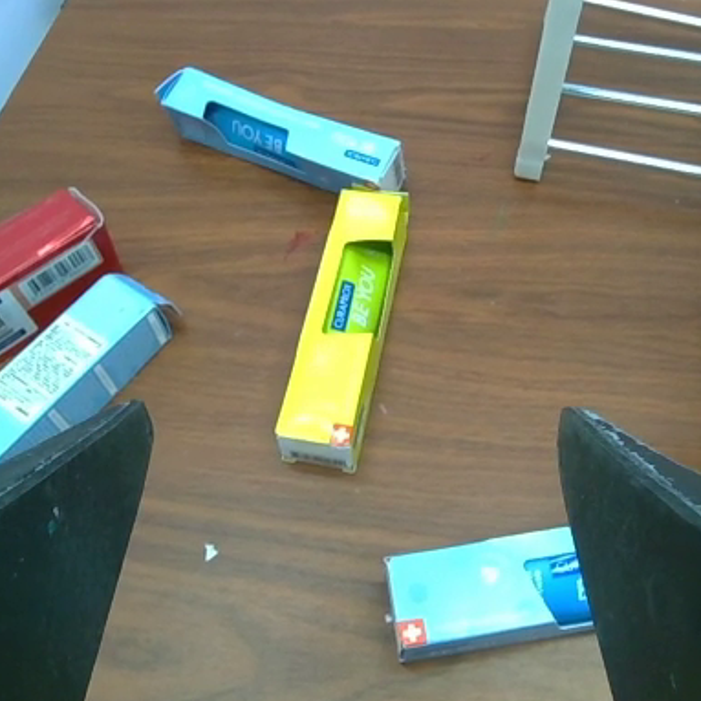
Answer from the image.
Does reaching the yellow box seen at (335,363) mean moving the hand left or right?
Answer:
Left
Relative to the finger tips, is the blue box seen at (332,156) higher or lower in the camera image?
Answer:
Higher
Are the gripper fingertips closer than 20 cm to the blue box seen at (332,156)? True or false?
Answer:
False
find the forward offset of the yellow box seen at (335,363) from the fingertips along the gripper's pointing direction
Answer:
13.3 cm
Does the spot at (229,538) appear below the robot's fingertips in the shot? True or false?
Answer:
True
